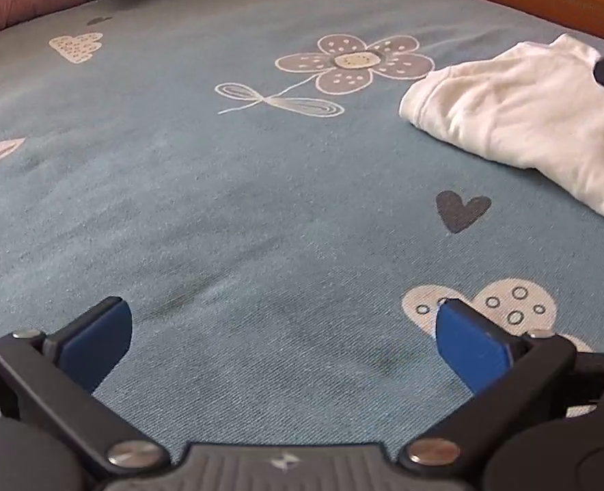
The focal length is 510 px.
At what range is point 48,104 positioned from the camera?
0.456 meters

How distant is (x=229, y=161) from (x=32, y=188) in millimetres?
158

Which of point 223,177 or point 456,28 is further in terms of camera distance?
point 456,28

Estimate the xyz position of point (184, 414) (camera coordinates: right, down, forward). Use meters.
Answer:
(-0.053, 0.079, 0.223)

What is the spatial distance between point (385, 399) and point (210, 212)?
0.165 meters

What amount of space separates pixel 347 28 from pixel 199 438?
0.511m

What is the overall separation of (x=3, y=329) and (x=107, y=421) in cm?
23.3

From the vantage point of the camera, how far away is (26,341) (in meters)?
0.096

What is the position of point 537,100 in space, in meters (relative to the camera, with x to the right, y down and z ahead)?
(0.185, -0.108, 0.357)

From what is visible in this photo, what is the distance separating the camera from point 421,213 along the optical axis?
0.316 metres

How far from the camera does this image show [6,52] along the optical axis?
1.972ft

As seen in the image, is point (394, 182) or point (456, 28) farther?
point (456, 28)

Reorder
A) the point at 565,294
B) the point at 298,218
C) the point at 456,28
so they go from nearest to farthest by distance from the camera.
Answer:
the point at 565,294
the point at 298,218
the point at 456,28

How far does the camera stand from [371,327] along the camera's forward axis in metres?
0.259

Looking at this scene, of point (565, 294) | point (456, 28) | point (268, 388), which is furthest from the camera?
point (456, 28)

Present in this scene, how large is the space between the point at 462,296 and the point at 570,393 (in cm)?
18.1

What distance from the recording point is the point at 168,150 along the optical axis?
1.265 feet

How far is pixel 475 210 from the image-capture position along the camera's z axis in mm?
316

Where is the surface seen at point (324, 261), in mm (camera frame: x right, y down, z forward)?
(13, 9, 292)

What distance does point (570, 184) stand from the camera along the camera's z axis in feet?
0.989

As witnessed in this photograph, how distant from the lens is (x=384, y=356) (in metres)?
0.246

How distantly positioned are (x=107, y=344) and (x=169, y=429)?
10.7cm

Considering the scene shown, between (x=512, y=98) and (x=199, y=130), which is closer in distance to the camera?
(x=512, y=98)
